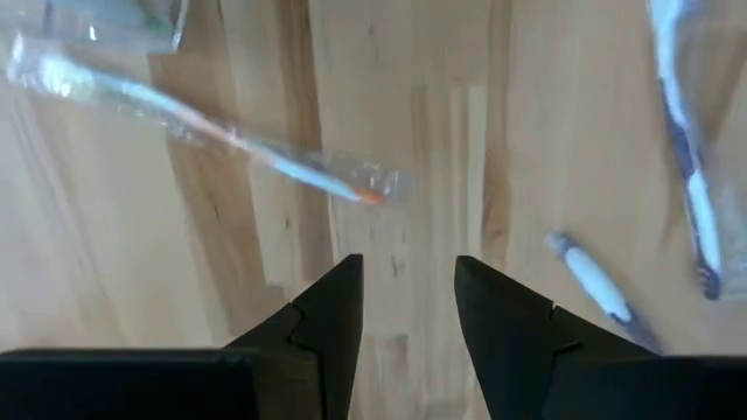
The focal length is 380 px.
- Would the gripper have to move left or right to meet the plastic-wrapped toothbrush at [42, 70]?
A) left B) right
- A) left
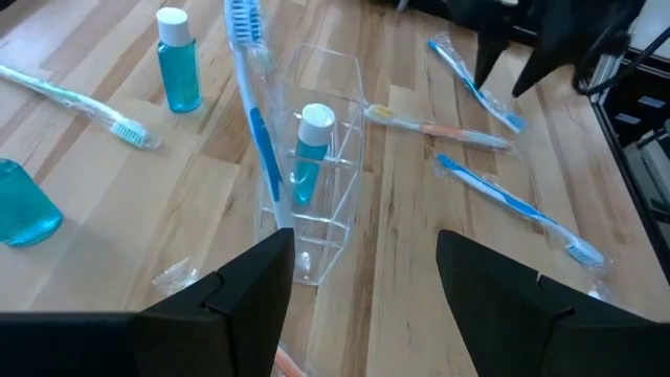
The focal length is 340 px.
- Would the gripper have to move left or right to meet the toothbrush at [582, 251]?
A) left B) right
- B) right
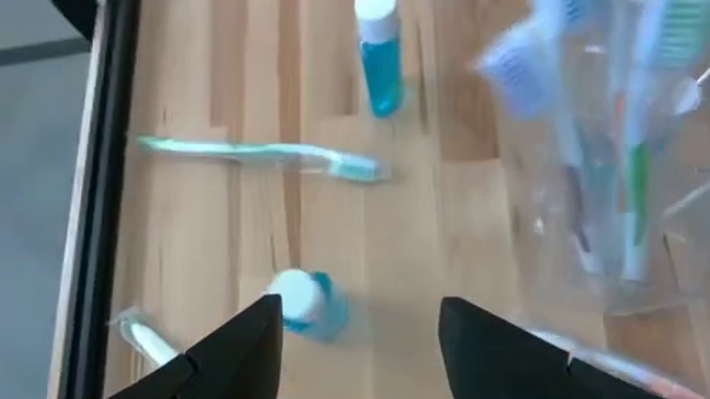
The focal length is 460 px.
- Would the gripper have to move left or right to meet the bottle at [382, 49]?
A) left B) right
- B) right
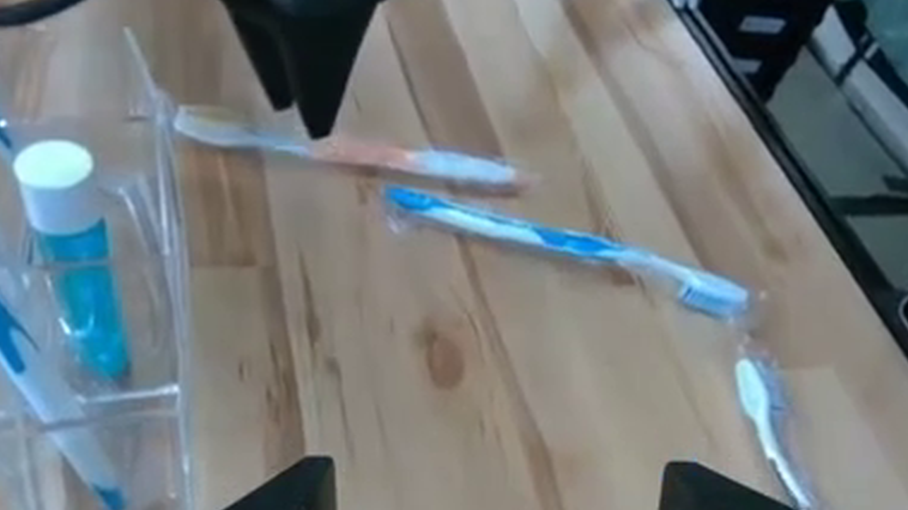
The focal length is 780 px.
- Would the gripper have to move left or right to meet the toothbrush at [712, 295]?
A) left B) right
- B) right
